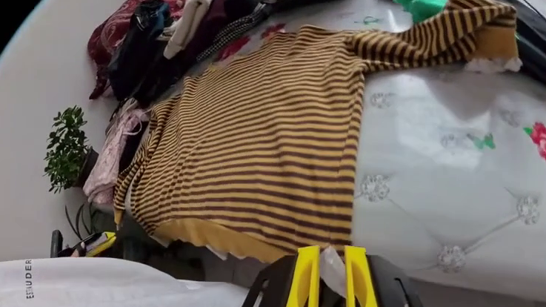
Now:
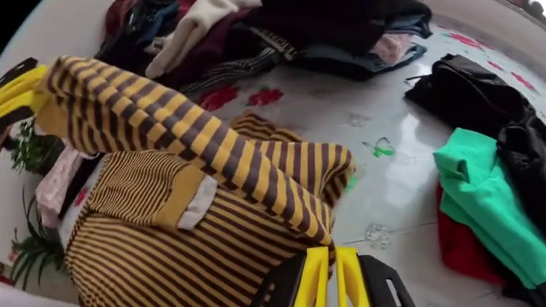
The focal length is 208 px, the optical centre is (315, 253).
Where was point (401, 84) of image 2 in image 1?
out of view
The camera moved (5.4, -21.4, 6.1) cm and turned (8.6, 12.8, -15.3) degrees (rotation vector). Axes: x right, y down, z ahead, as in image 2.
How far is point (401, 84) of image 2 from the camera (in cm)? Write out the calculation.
Match in image 1: out of view, so can't triangulate
Estimated depth ≈ 30.8 cm
